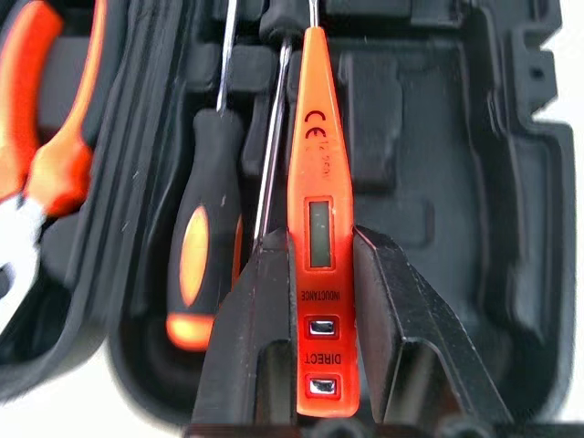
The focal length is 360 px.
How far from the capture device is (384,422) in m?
0.07

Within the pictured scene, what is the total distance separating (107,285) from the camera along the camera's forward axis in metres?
0.12

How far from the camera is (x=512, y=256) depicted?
117mm

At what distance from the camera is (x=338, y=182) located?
96 mm

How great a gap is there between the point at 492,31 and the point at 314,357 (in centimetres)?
13.3

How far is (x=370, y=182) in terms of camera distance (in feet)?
0.42

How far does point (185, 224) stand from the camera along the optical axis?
12.1cm

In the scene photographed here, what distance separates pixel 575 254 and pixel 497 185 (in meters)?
0.03

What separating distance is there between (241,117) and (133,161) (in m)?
0.04

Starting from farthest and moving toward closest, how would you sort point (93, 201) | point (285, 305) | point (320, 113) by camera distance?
point (93, 201)
point (320, 113)
point (285, 305)

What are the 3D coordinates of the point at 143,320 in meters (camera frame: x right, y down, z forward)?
(-0.048, 0.033, 0.118)

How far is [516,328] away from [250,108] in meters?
0.12

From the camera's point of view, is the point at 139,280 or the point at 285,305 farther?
the point at 139,280

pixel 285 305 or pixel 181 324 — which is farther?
pixel 181 324

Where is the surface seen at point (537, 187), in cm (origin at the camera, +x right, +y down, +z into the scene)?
(7.9, -1.1, 11.4)

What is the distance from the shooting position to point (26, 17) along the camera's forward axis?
146mm

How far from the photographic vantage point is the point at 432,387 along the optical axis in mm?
58

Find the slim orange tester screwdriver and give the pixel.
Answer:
(313, 229)
